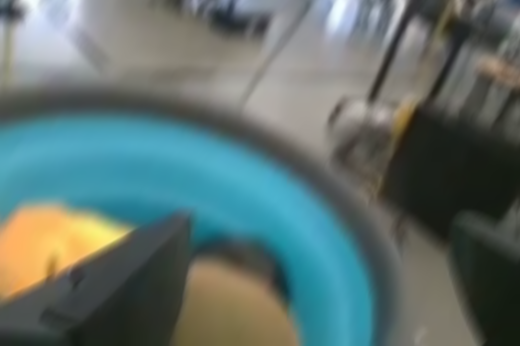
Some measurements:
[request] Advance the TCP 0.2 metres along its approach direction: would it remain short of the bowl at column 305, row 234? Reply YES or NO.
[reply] NO
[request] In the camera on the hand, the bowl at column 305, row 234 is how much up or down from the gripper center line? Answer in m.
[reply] Shift 0.061 metres down to line up.
